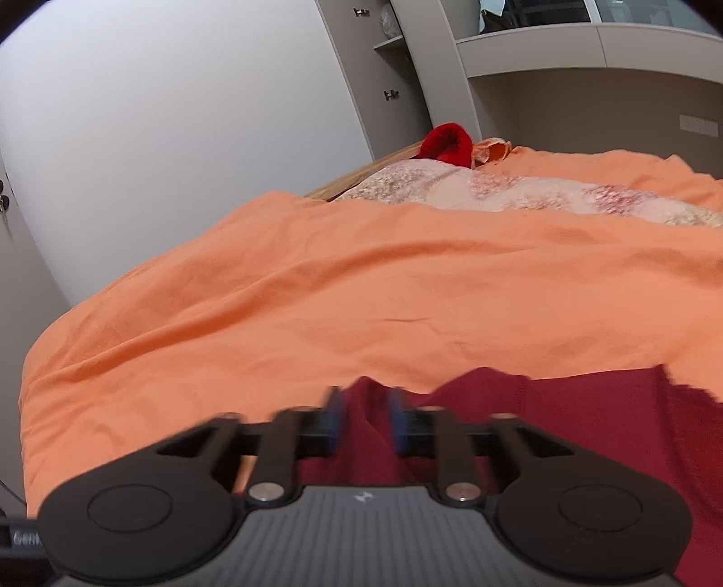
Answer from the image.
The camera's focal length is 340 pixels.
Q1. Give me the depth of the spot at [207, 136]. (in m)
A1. 1.246

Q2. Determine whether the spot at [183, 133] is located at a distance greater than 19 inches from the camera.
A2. yes

